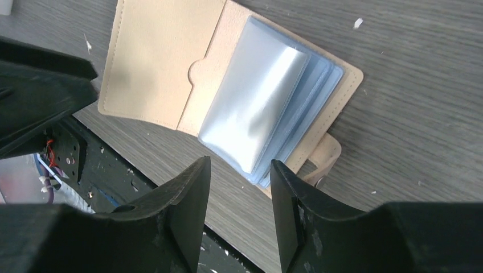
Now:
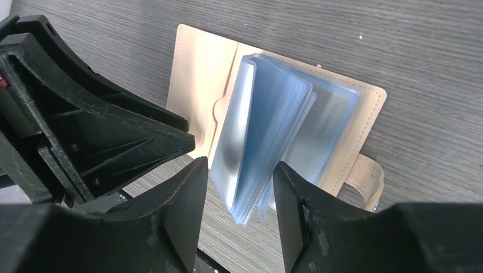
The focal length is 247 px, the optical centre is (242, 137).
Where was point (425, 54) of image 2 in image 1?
out of view
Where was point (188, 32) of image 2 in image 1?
out of view
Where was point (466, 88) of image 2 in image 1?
out of view
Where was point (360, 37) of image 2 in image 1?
out of view
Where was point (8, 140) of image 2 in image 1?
out of view
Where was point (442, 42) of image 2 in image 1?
out of view
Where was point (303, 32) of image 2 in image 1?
out of view
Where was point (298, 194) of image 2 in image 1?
on the gripper
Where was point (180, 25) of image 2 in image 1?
out of view
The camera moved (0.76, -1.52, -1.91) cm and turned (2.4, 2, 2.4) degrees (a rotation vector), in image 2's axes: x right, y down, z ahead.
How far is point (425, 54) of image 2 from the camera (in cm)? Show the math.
Match in image 1: out of view, so can't triangulate
Depth by eye ≈ 13.0 cm
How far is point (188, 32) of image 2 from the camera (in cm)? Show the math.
Match in image 1: out of view, so can't triangulate
Depth by eye ≈ 20.0 cm
